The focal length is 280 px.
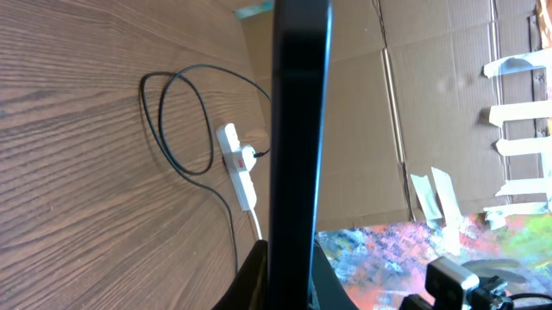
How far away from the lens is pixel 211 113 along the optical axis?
59.9 cm

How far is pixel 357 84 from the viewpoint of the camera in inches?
36.59

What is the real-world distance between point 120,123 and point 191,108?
185mm

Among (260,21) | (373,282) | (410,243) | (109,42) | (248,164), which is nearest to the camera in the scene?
(109,42)

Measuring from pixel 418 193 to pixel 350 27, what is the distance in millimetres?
601

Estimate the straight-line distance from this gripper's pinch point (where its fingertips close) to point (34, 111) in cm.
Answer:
27.4

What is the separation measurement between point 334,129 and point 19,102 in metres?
0.85

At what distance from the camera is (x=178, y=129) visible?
469mm

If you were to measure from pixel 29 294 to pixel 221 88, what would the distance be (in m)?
0.54

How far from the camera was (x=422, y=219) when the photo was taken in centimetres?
98.4

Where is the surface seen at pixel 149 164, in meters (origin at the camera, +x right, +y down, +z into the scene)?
(-0.174, 0.012, 0.383)

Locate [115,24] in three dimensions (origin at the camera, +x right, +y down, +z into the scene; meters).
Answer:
(-0.212, -0.172, 0.364)

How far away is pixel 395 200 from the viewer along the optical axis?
0.99 metres

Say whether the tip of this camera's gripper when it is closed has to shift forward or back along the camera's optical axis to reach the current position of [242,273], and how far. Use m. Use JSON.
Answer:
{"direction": "back", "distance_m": 0.027}

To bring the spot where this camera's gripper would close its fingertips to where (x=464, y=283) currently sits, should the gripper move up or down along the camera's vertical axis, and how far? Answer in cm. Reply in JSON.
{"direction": "down", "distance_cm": 9.3}

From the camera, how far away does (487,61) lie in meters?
0.83

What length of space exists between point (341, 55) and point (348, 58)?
0.083 ft

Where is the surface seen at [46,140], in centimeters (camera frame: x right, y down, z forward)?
(-21.1, -1.4, 25.3)

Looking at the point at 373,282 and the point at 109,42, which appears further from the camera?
the point at 373,282

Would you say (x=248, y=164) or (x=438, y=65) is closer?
(x=248, y=164)

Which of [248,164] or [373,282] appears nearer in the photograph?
[248,164]

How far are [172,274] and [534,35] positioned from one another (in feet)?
3.61

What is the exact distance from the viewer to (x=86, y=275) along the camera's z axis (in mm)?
268

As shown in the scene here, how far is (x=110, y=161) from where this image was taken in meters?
0.32

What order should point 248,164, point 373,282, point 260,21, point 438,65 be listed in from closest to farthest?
point 248,164 → point 438,65 → point 260,21 → point 373,282

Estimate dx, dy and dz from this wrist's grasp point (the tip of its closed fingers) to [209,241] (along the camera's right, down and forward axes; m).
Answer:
(-0.119, 0.119, 0.401)

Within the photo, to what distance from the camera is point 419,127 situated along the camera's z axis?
91.6 centimetres
